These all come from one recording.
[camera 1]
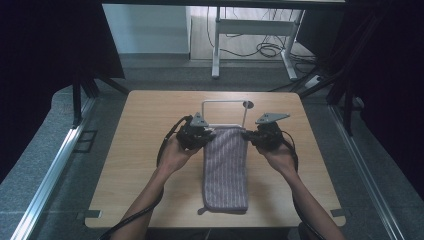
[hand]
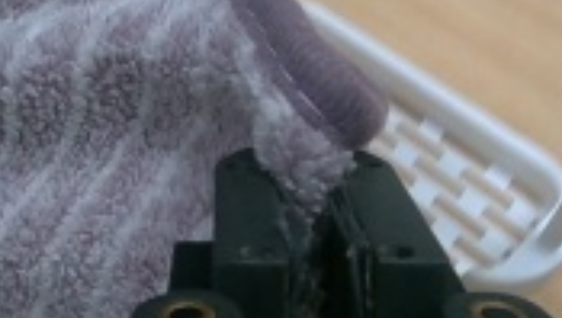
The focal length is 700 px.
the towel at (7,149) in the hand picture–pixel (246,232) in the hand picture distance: 7.6 cm
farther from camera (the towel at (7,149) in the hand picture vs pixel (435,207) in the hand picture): pixel (435,207) in the hand picture
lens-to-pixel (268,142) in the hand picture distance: 9.8 cm
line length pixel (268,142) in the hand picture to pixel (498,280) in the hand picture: 16.0 cm
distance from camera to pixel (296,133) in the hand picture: 9.8 cm
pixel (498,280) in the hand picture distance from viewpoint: 23.4 cm
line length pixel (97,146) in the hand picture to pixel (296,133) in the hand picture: 4.6 cm
